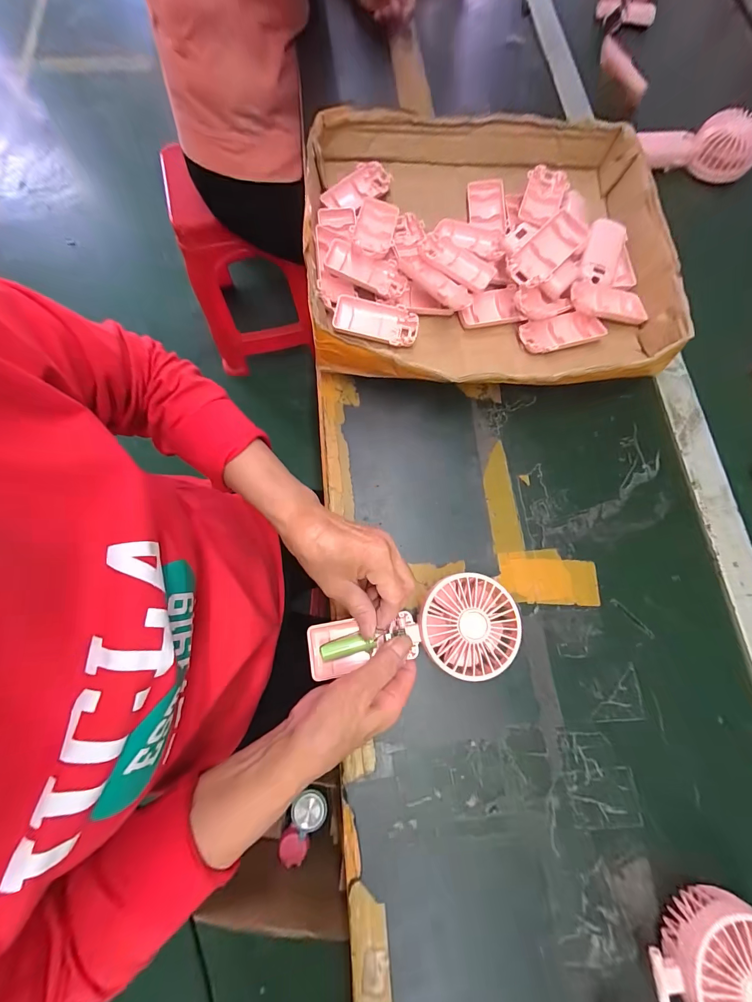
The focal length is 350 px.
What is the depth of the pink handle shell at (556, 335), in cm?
41.4
